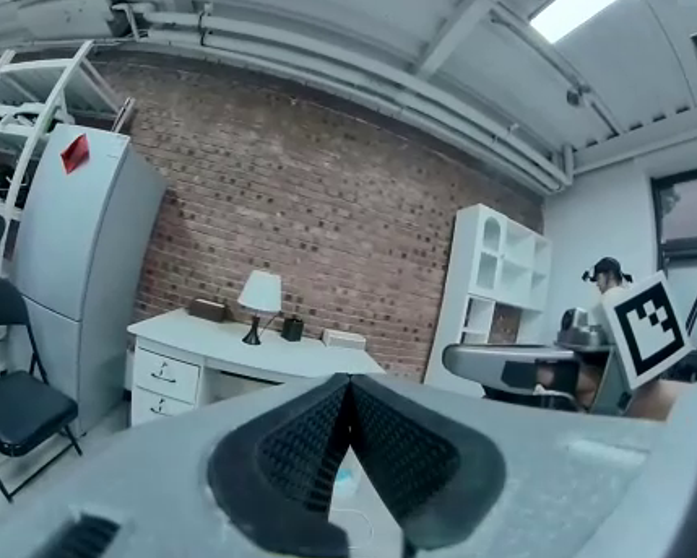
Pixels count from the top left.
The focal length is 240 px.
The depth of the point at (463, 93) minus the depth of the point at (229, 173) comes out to 0.2 metres.
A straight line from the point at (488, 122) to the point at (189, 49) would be 2.4 metres long.
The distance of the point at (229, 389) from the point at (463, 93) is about 2.8 metres.
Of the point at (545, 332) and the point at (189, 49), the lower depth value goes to the point at (189, 49).
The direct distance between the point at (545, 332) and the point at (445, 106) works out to 2.2 metres.
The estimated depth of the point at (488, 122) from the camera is 1.5 metres.
